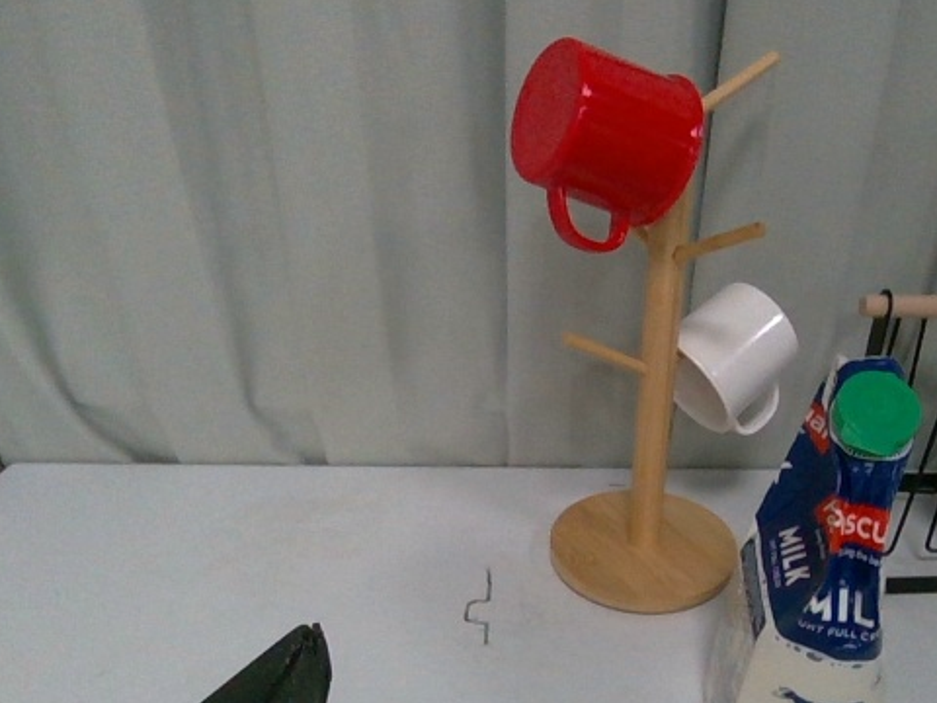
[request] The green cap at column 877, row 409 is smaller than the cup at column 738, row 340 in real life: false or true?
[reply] true
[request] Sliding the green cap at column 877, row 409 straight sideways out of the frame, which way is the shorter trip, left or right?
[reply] right
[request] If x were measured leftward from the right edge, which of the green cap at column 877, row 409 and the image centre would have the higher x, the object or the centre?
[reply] the centre
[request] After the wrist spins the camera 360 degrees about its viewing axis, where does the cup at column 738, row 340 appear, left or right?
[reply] right
